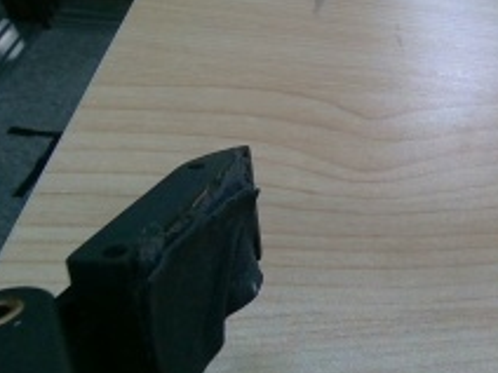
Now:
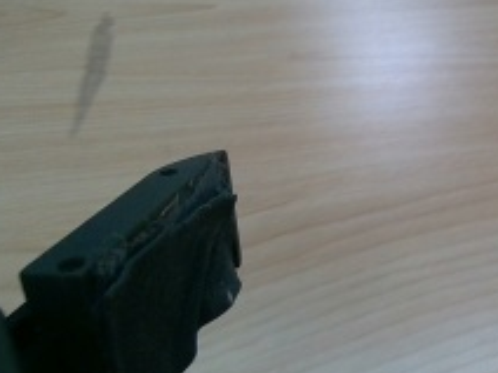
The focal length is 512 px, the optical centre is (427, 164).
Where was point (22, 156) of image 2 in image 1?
[275, 21]
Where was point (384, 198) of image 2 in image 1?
out of view
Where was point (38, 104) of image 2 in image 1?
out of view
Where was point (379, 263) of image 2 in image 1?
out of view
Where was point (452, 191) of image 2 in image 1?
out of view
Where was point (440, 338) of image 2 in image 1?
out of view
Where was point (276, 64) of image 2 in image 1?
out of view
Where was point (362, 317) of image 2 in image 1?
out of view
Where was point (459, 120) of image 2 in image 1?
out of view
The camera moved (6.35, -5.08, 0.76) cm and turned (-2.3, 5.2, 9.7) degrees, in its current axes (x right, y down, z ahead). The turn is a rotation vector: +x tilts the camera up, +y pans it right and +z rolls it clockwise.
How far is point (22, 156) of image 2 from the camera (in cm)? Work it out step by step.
In image 1: (275, 21)
Lens distortion: too large to triangulate
Estimated depth ≈ 19.2 cm
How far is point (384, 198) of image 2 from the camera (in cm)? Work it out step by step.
In image 1: out of view, so can't triangulate
Estimated depth ≈ 20.0 cm
